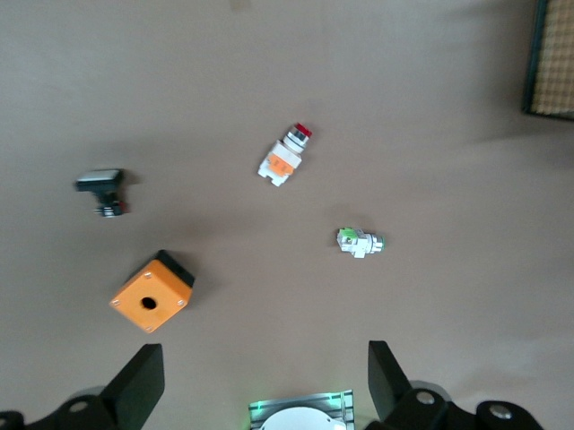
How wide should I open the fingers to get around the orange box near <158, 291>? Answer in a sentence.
Edge to edge, the orange box near <158, 291> spans 96 mm.
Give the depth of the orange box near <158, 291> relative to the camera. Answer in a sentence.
The distance from the camera to the orange box near <158, 291> is 458 mm.
